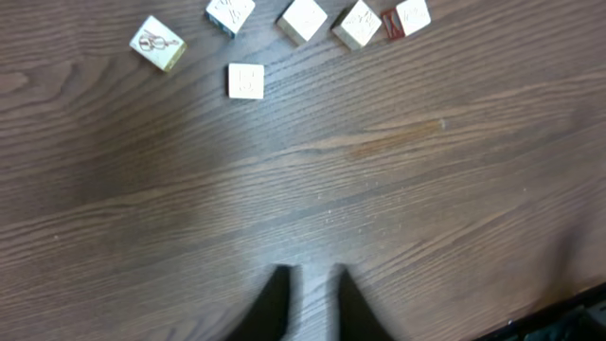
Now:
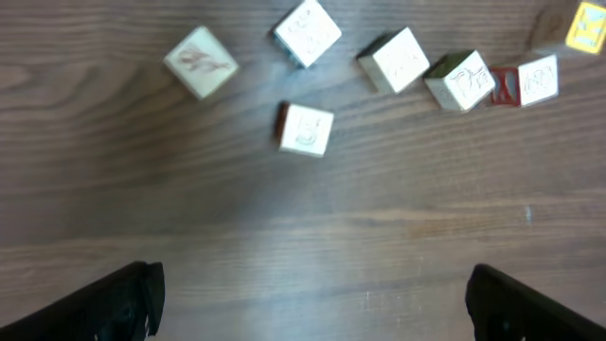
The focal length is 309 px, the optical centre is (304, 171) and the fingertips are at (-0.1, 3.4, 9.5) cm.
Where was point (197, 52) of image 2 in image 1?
[151, 36]
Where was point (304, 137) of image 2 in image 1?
[245, 87]
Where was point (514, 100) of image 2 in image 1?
[401, 32]
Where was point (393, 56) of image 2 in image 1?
[297, 13]
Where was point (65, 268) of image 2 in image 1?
[84, 229]
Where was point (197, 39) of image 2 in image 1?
[149, 25]
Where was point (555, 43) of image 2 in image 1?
out of view
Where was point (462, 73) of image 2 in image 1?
[354, 18]
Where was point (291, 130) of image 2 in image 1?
[234, 83]
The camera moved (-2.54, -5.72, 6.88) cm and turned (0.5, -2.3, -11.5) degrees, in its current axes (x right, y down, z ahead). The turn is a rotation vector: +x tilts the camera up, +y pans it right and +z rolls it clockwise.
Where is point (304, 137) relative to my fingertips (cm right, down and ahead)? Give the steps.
In image 1: (245, 87)
Lens distortion: small
Corrected for the turn = (245, 87) rotated by (-0.5, 2.3, 11.5) degrees = (275, 82)
Shift in y = 82 - 137 = -55 px
Pixels from centre = 82 - 171 = -89 px
Depth = (focal length * move down - pixels from centre * move ahead) / shift = (309 * (-5.72) - (-89) * 6.88) / (-55) = (-1767.48 - (-612.32)) / (-55) = -1155.16 / (-55) = 21.0 cm
Right of the camera = (x - centre x) * depth / focal length = (304 - 304) * 21.0 / 309 = 0.0 cm
Down from the camera = (y - centre y) * depth / focal length = (137 - 171) * 21.0 / 309 = -2.3 cm
From the fingertips = (right, down, depth) - fingertips = (0.0, -2.3, 21.0) - (-0.1, 3.4, 9.5) = (0.1, -5.7, 11.5) cm
Would the fingertips close on that exact spot? no
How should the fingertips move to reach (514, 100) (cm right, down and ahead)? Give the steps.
In image 1: (401, 32)
Lens distortion: small
Corrected for the turn = (401, 32) rotated by (-0.5, 2.3, 11.5) degrees = (440, 57)
Shift in x = 440 - 514 = -74 px
Pixels from centre = 440 - 304 = 136 px
Depth = (focal length * move right - pixels from centre * move ahead) / shift = (309 * (-2.54) - 136 * 6.88) / (-74) = (-784.86 - 935.68) / (-74) = -1720.54 / (-74) = 23.3 cm
Right of the camera ≈ 16.1 cm
Down from the camera ≈ -5.4 cm
From the fingertips = (right, down, depth) - fingertips = (16.1, -5.4, 23.3) - (-0.1, 3.4, 9.5) = (16.2, -8.8, 13.8) cm
Would the fingertips close on that exact spot? no
